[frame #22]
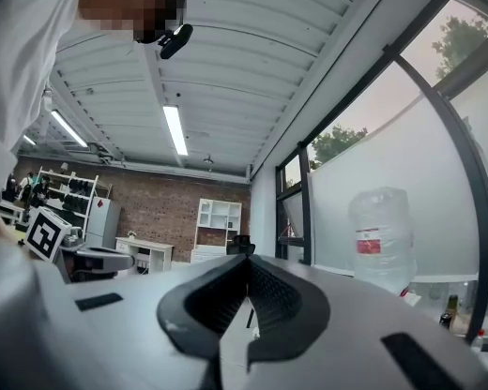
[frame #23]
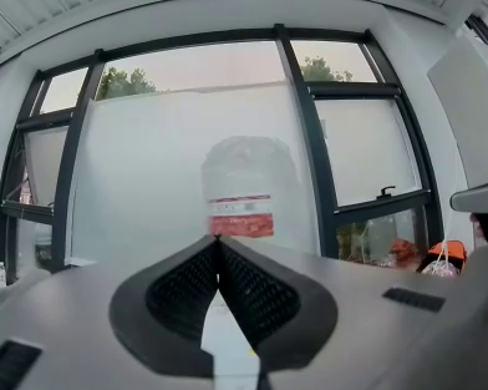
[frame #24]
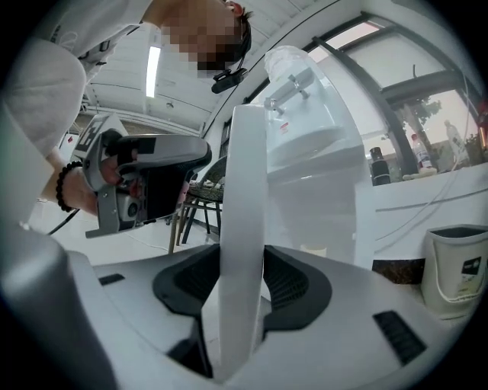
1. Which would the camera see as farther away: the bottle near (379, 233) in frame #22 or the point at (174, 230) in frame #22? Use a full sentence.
Depth comparison of the bottle near (379, 233) in frame #22 and the point at (174, 230) in frame #22: the farther is the point at (174, 230) in frame #22.
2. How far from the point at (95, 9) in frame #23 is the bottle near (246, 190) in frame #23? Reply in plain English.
Straight-line distance, the bottle near (246, 190) in frame #23 to the point at (95, 9) in frame #23: 1.82 metres.
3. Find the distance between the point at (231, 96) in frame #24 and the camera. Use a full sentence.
The distance from the camera to the point at (231, 96) in frame #24 is 2.01 metres.
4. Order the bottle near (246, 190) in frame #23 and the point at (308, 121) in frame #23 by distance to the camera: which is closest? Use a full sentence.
Of the bottle near (246, 190) in frame #23 and the point at (308, 121) in frame #23, the lower depth value goes to the bottle near (246, 190) in frame #23.
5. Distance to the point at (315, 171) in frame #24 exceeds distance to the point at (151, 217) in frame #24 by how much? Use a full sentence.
The camera's distance to the point at (315, 171) in frame #24 is greater than its distance to the point at (151, 217) in frame #24 by 0.11 metres.
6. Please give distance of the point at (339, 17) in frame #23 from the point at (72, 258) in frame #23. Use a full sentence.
The Euclidean distance from the point at (339, 17) in frame #23 to the point at (72, 258) in frame #23 measures 2.83 metres.
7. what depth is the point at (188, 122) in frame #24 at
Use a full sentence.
The camera is separated from the point at (188, 122) in frame #24 by 2.97 metres.
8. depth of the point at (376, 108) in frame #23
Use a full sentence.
The picture puts the point at (376, 108) in frame #23 at a depth of 1.16 metres.
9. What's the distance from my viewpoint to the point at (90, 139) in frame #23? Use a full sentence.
The z-distance from the camera to the point at (90, 139) in frame #23 is 1.08 metres.
